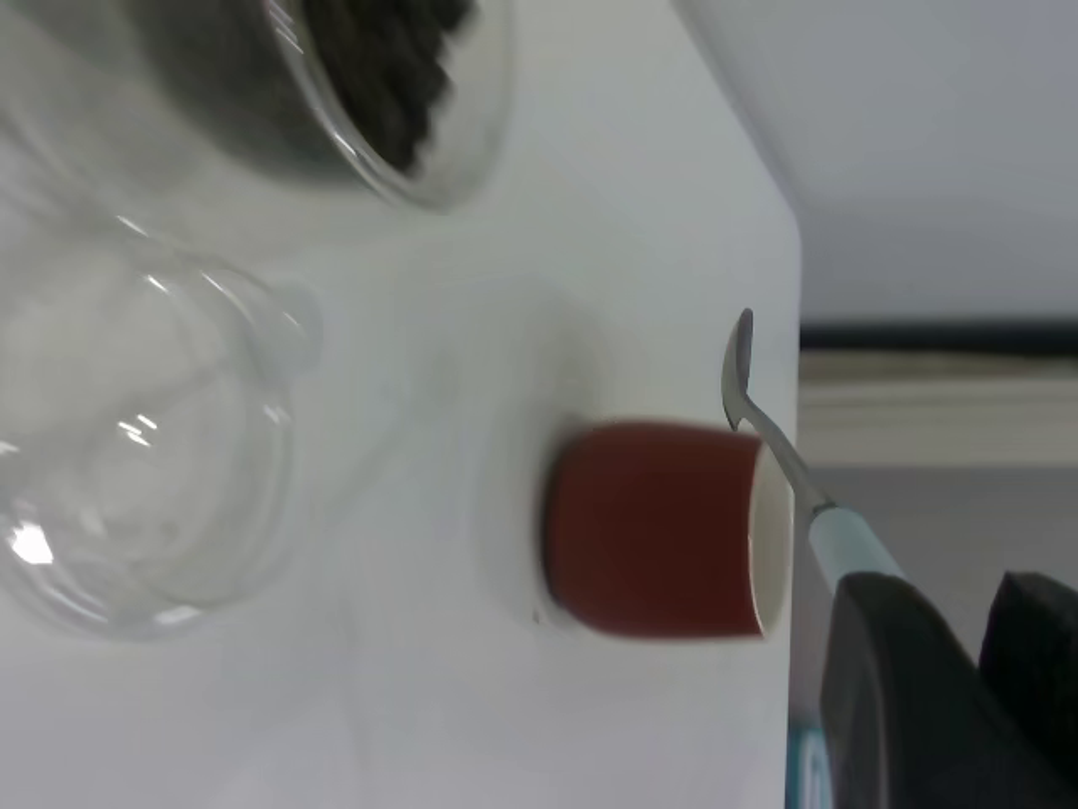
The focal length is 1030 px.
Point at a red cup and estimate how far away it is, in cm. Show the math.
Location: (667, 518)
Endpoints: (667, 425), (667, 637)
Span in the image = 637 - 425 = 212 px
True span: about 8.6 cm
Distance from the camera = focal length * true span / span in the image = 1030 * 8.6 / 212 = 41.8 cm
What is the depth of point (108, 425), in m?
0.224
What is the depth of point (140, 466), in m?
0.232
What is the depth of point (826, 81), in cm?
70.9
